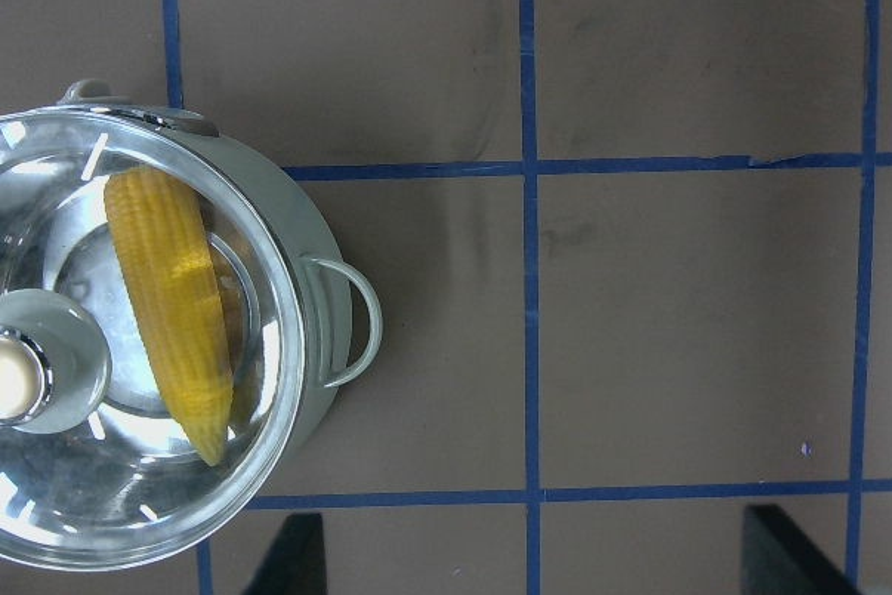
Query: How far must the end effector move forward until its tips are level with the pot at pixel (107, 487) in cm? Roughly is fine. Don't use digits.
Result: twenty-three centimetres
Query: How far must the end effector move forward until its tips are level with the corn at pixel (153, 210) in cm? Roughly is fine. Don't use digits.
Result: twenty-three centimetres
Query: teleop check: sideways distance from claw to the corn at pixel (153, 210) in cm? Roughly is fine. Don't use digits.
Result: nineteen centimetres left
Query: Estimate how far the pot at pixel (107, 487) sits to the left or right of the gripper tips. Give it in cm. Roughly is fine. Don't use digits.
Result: twenty-three centimetres left
